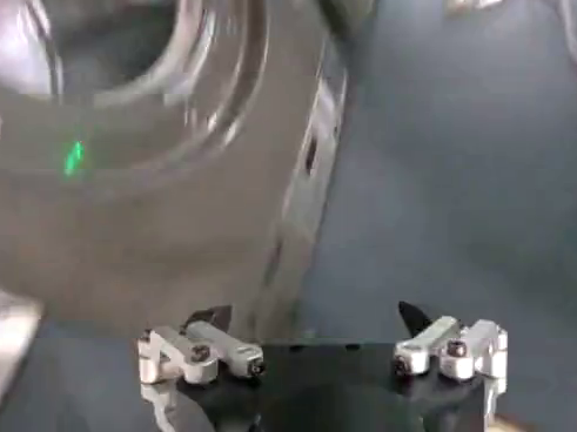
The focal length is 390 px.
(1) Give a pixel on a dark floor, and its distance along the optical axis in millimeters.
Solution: (477, 176), 587mm
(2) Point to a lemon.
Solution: no lemon visible
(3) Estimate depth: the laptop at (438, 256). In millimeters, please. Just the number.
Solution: no laptop in this image
